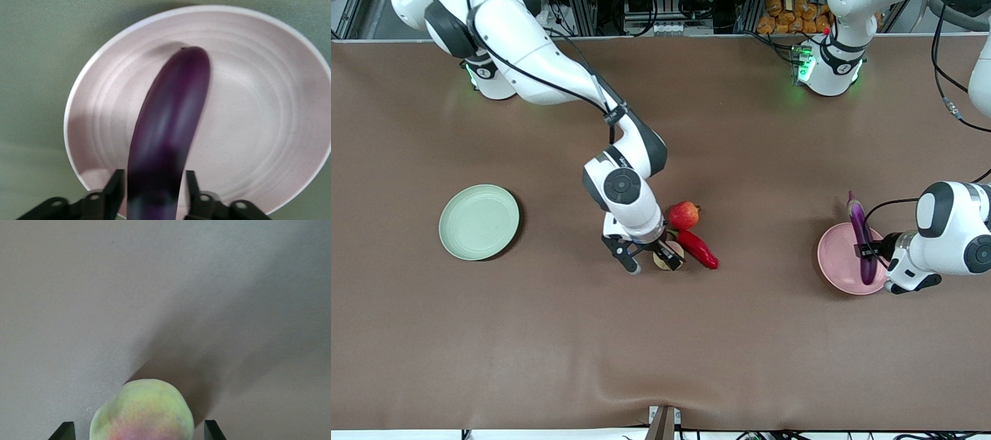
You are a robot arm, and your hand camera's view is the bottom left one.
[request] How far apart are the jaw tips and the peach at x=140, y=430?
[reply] The peach at x=140, y=430 is 1.3 cm away.
